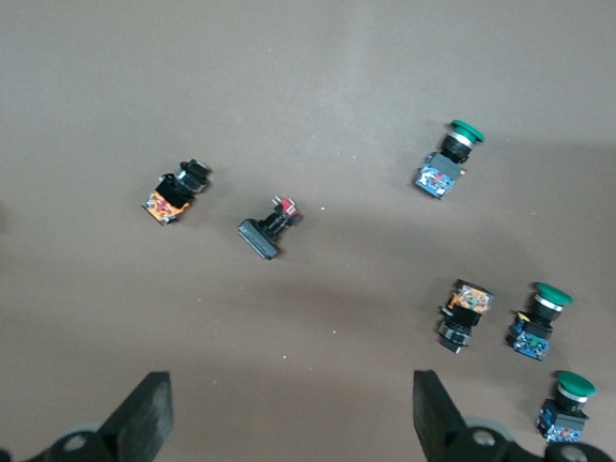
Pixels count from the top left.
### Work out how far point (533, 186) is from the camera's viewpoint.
43.8 cm.

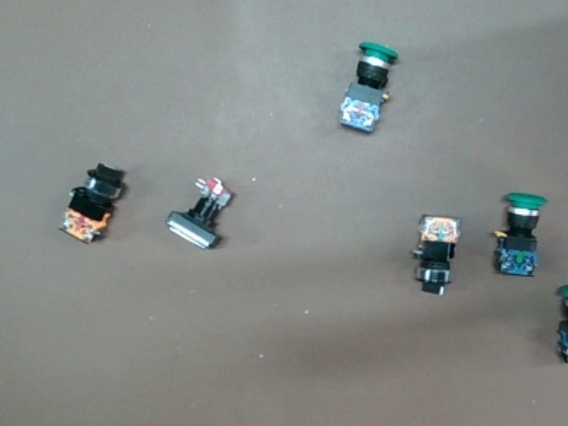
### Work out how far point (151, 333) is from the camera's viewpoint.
59.7 cm.

